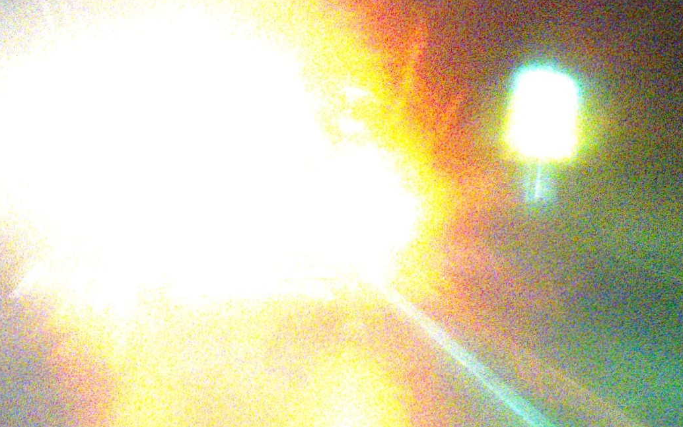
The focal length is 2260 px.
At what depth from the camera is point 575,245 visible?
40080 millimetres

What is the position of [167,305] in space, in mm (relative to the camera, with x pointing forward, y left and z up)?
(16424, 1262, -661)

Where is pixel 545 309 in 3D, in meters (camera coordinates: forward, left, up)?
(40.17, -3.61, -1.70)

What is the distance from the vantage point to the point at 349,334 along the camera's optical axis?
16690mm

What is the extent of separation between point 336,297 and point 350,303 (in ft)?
0.48

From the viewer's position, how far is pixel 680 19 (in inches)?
1587

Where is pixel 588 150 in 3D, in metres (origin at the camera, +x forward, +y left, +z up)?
(40.11, -4.36, 1.10)

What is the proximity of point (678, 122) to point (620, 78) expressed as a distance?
1.34 metres

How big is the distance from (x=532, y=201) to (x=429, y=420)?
28151 millimetres

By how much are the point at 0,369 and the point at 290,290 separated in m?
2.84

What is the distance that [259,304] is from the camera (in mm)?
16436

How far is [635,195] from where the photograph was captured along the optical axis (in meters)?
40.0

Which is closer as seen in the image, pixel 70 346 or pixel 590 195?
pixel 70 346

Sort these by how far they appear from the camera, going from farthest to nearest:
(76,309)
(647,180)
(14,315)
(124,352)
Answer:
1. (647,180)
2. (14,315)
3. (76,309)
4. (124,352)

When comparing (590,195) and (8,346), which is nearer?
(8,346)

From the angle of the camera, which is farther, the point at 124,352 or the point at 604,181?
the point at 604,181

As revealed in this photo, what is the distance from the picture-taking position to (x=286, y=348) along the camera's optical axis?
16.5 meters

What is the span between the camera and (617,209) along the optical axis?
131 feet

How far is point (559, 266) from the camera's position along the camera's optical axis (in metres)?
40.2

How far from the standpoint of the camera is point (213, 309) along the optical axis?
16.4 meters

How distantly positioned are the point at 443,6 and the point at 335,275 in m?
24.1

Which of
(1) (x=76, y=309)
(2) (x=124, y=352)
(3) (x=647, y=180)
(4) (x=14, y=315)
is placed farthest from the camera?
(3) (x=647, y=180)

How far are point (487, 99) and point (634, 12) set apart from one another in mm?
2985
